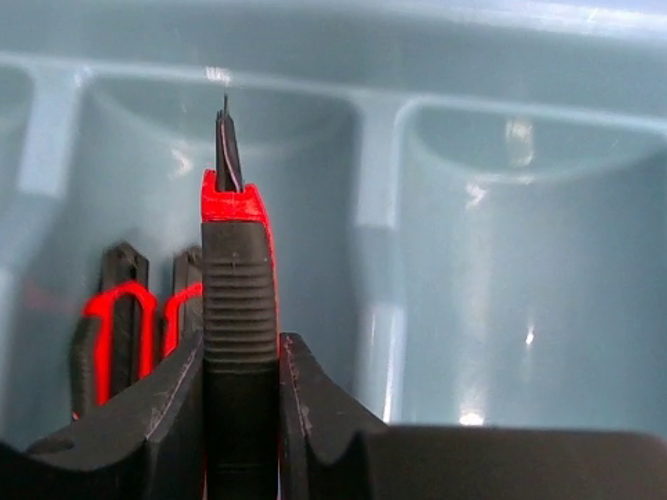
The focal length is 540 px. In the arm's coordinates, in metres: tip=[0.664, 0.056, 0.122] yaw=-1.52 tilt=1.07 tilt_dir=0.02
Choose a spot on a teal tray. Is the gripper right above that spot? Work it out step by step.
Teal tray: pixel (379, 165)
Spot straight below the gripper: (243, 345)
Gap right in the image ≈ 0.048 m
Gap up in the image ≈ 0.066 m
Image right, in the arm's axes = (cos(yaw), sin(yaw)) = (cos(-1.52), sin(-1.52)) = (0.051, -0.999)
Image up, in the arm's axes = (-sin(yaw), cos(yaw)) = (0.999, 0.051)
Move = gap right · image right + gap up · image up = 0.048 · (0.051, -0.999) + 0.066 · (0.999, 0.051) = (0.068, -0.045) m
New position = tip + move = (0.664, 0.056) + (0.068, -0.045) = (0.732, 0.011) m
Length of the move = √(0.068² + (-0.045)²) = 0.082 m
Lined up (within 0.02 m)? 0.082 ≥ 0.02, so no
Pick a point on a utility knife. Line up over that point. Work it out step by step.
Utility knife: pixel (240, 276)
Spot straight below the gripper: (243, 345)
Gap right in the image ≈ -0.001 m
Gap up in the image ≈ 0.013 m
Image right, in the arm's axes = (cos(yaw), sin(yaw)) = (cos(-1.52), sin(-1.52)) = (0.051, -0.999)
Image up, in the arm's axes = (-sin(yaw), cos(yaw)) = (0.999, 0.051)
Move = gap right · image right + gap up · image up = -0.001 · (0.051, -0.999) + 0.013 · (0.999, 0.051) = (0.013, 0.002) m
New position = tip + move = (0.664, 0.056) + (0.013, 0.002) = (0.677, 0.058) m
Length of the move = √(0.013² + 0.002²) = 0.013 m
Lined up already (within 0.02 m)? 0.013 < 0.02, so yes
